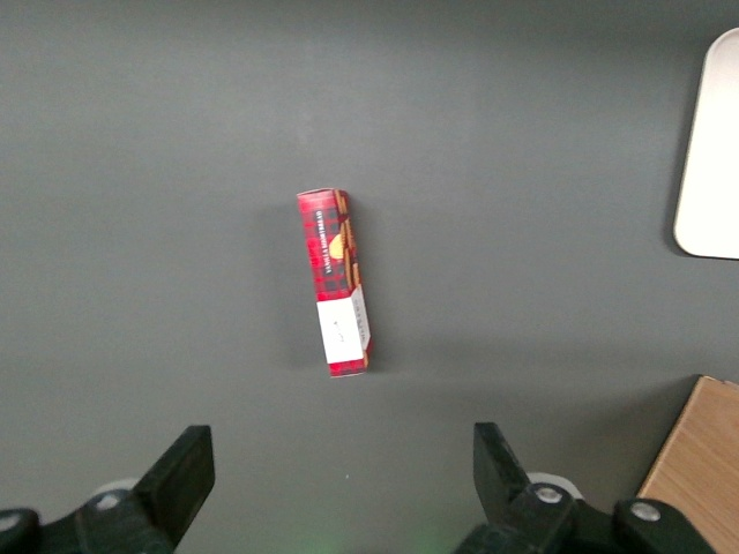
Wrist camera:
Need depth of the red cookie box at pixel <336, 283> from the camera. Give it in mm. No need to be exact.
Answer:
Seen from the camera, the red cookie box at pixel <336, 283> lies at a depth of 503 millimetres.
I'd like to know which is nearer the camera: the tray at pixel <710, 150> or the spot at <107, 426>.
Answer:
Looking at the tray at pixel <710, 150> and the spot at <107, 426>, the camera sits closer to the tray at pixel <710, 150>.
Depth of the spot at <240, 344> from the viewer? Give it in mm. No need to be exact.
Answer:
From the viewpoint of this photo, the spot at <240, 344> is 626 millimetres away.
